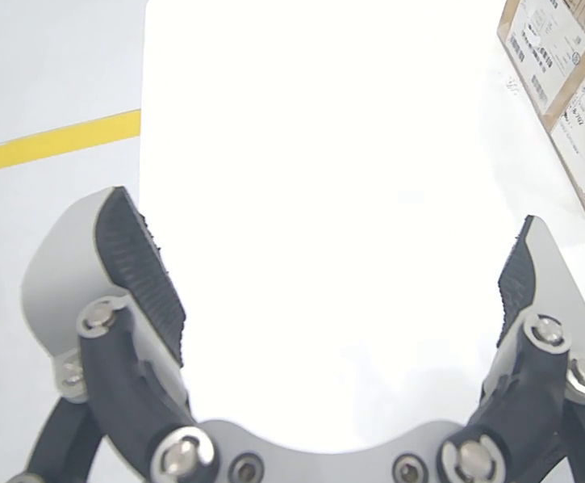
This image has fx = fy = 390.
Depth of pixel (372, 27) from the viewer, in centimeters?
41.9 cm
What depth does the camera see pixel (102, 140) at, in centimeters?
124.3 cm
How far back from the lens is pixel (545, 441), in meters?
0.066 m
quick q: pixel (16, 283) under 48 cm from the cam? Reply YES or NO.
NO
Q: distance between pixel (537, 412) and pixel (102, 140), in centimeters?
138.5 cm
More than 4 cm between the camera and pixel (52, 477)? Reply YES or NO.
YES
